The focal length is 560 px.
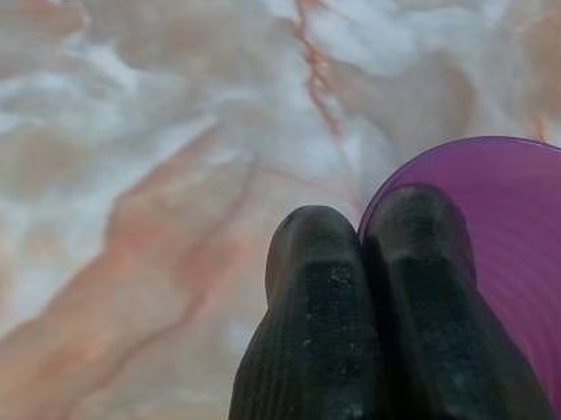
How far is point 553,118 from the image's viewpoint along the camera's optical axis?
0.25 meters

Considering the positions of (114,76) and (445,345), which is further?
(114,76)

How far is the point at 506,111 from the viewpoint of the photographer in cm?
25.3

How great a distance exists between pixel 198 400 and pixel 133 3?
0.598 feet

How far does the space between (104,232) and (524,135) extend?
18.6 cm

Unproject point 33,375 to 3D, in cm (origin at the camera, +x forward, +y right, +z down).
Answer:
(18.3, -7.9, 5.3)

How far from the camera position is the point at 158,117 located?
0.23 m

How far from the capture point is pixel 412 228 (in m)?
0.09

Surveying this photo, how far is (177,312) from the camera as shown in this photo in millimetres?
196

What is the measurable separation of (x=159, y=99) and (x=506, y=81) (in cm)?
16.4

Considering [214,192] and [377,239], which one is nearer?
[377,239]

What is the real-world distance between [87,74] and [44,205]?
2.49 inches

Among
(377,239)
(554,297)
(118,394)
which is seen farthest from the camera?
(118,394)

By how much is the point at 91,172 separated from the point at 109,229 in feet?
0.09

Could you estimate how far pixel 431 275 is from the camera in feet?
0.23

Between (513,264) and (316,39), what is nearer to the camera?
(513,264)

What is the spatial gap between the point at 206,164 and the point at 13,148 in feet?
0.24

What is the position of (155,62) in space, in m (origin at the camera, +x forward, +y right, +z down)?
(0.247, -0.055, -0.065)

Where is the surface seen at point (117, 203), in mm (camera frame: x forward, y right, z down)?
(213, -61, -3)

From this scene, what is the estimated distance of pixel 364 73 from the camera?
256 mm

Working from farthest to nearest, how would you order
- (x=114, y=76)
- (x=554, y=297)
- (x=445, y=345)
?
(x=114, y=76) > (x=554, y=297) > (x=445, y=345)

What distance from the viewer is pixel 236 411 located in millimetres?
62

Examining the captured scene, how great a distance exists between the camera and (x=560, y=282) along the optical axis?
12.7 centimetres
